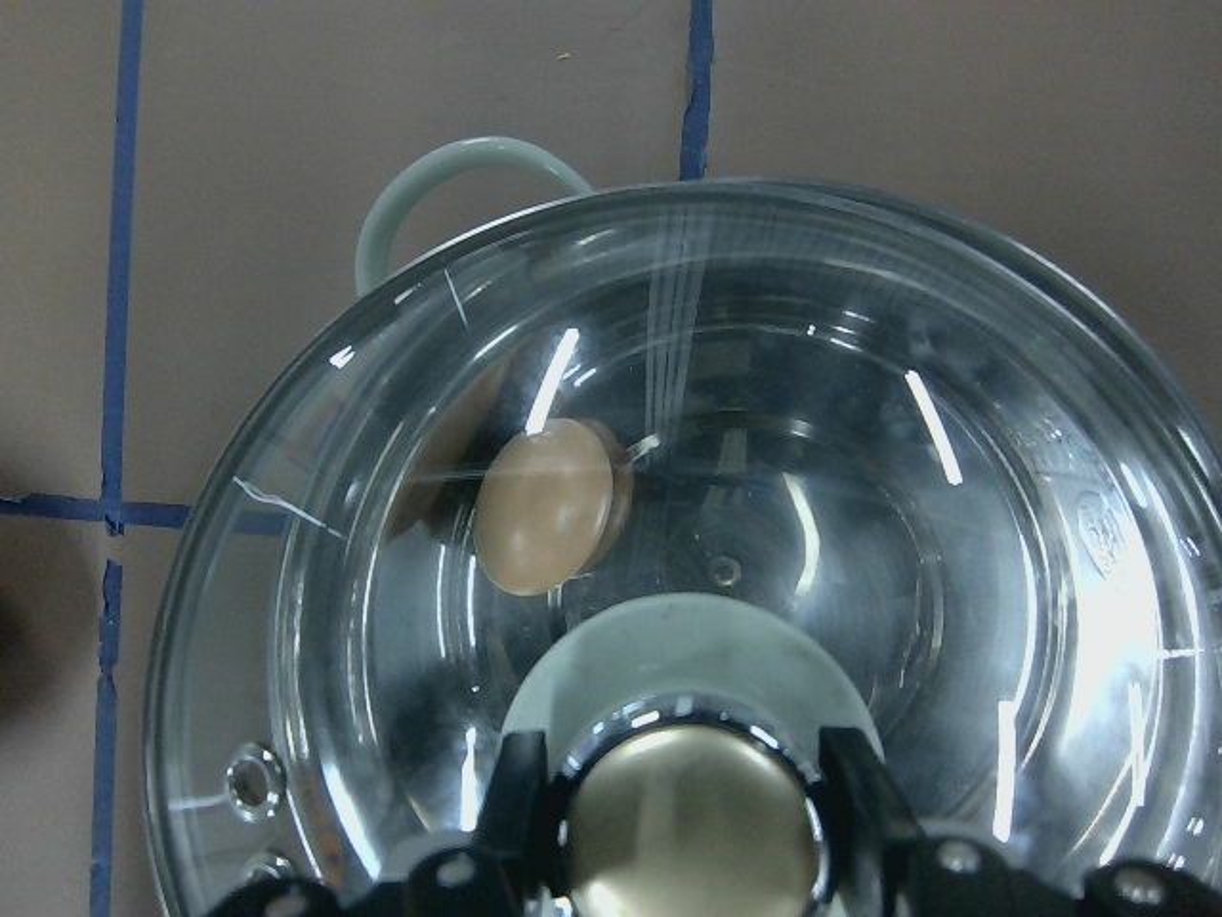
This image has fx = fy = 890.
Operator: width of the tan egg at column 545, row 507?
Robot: 4.7 centimetres
